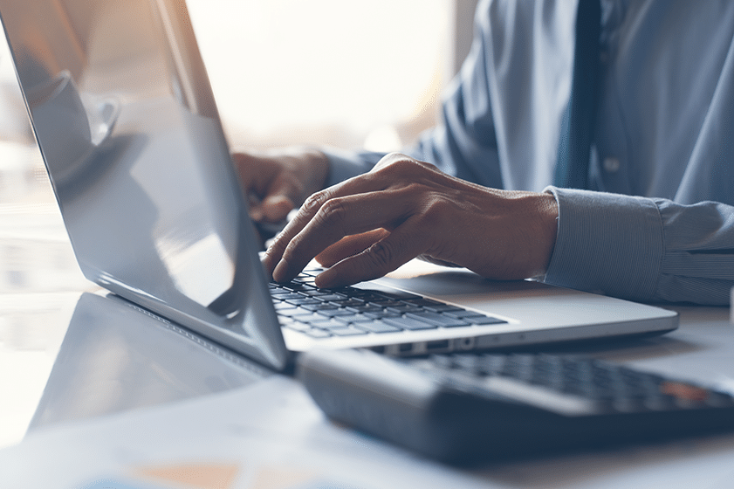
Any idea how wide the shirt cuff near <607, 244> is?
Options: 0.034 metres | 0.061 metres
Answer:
0.061 metres
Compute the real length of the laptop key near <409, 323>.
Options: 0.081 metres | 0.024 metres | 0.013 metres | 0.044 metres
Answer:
0.024 metres
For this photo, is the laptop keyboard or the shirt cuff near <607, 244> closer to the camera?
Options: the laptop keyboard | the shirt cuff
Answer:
the laptop keyboard
